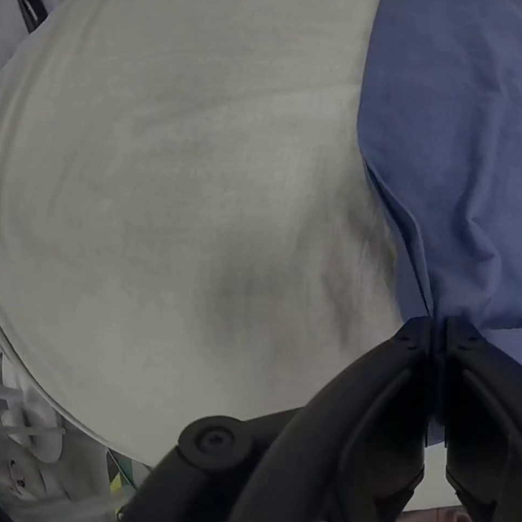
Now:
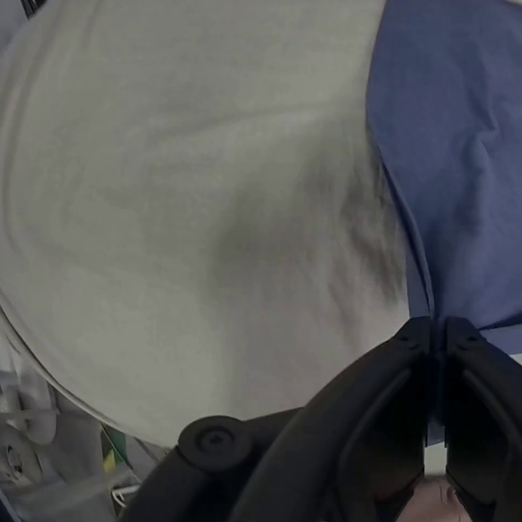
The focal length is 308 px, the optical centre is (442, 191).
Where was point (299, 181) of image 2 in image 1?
[290, 162]
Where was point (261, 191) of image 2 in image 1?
[248, 175]
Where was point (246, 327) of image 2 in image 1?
[227, 327]
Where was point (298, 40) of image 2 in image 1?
[293, 28]
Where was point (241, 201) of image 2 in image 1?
[226, 186]
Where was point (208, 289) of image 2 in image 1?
[186, 283]
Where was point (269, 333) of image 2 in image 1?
[252, 335]
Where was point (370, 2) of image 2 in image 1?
out of view
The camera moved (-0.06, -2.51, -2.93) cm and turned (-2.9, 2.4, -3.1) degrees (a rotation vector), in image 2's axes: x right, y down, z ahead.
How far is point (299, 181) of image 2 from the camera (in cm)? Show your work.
In image 1: (290, 162)
Lens distortion: too large to triangulate
Depth ≈ 20.2 cm
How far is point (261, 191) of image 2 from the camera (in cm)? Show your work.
In image 1: (248, 175)
Lens distortion: too large to triangulate
Depth ≈ 19.0 cm
